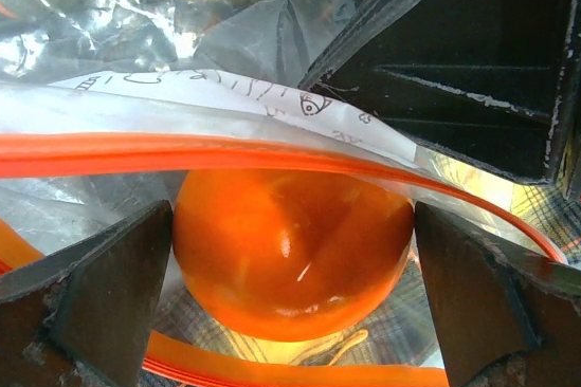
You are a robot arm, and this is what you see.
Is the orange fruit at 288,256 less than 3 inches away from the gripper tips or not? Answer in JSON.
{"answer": true}
